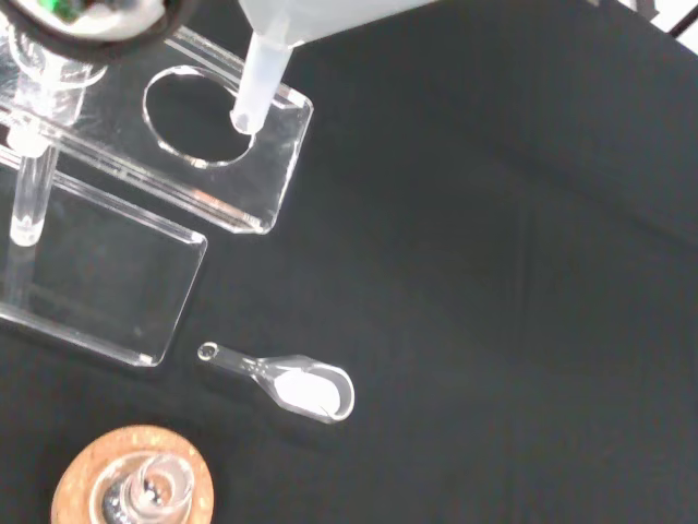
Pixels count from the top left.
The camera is 397 millimetres above the tabletop.
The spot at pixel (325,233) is 0 millimetres above the tabletop.
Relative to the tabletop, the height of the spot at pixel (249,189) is 173 millimetres.
